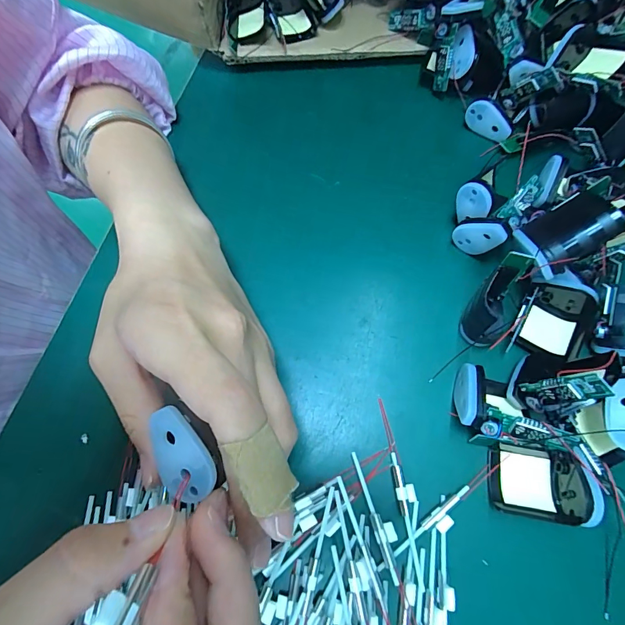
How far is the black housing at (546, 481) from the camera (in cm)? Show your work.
Edges: (487, 479), (603, 494)
True size ≈ 5.8 cm
Apparent size = √((603 - 487)² + (494 - 479)²) = 117 px
Focal length ≈ 370 px
Distance from the camera = focal length · true size / apparent size = 370 · 5.8 / 117 = 18.3 cm
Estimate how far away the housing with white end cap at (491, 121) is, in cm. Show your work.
Edges: (468, 105), (509, 137)
True size ≈ 3.8 cm
Apparent size = √((509 - 468)² + (137 - 105)²) = 52 px
Distance from the camera = focal length · true size / apparent size = 370 · 3.8 / 52 = 27.0 cm
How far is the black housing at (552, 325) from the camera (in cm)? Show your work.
Edges: (569, 288), (548, 354)
True size ≈ 4.0 cm
Apparent size = √((569 - 548)² + (354 - 288)²) = 69 px
Distance from the camera = focal length · true size / apparent size = 370 · 4.0 / 69 = 21.4 cm
